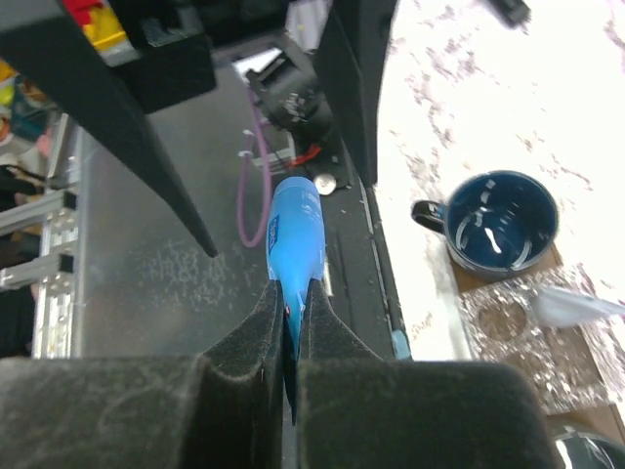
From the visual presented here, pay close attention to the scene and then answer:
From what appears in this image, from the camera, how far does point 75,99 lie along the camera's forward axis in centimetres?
11.9

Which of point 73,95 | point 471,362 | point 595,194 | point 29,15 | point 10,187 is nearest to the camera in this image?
point 471,362

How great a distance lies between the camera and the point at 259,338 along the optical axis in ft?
0.29

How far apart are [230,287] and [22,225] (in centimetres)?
47.1

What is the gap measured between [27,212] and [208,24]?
0.71 meters

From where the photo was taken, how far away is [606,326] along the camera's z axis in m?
0.28

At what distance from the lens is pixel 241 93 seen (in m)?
0.60

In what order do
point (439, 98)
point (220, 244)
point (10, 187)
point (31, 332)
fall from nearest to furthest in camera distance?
point (439, 98) < point (220, 244) < point (31, 332) < point (10, 187)

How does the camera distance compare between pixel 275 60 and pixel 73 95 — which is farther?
pixel 275 60

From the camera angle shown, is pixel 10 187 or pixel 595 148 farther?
pixel 10 187

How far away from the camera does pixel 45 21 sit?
0.324 ft

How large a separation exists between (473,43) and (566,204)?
239 millimetres

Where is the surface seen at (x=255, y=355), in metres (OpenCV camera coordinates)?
(-0.012, 0.024, 0.078)

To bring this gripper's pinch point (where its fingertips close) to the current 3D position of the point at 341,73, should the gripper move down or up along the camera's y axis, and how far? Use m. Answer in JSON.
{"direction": "up", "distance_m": 0.094}

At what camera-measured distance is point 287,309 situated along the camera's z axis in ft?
0.40

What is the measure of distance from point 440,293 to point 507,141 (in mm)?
194

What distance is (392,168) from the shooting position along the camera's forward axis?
48.5 centimetres

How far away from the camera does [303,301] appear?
124mm

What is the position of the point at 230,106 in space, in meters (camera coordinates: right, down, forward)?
(-0.135, -0.209, 0.607)

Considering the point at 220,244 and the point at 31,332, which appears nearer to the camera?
the point at 220,244

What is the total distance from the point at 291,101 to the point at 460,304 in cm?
26.5

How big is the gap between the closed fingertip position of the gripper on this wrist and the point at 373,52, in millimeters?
100

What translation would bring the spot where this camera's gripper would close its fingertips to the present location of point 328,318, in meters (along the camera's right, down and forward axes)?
(0.009, 0.002, -0.048)

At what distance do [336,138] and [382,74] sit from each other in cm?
35.3

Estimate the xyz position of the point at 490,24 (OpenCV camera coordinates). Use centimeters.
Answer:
(22.4, -27.1, 48.4)

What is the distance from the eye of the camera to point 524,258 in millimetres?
362

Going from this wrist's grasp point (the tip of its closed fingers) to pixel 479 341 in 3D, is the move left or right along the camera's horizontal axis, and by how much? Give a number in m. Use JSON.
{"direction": "right", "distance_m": 0.141}
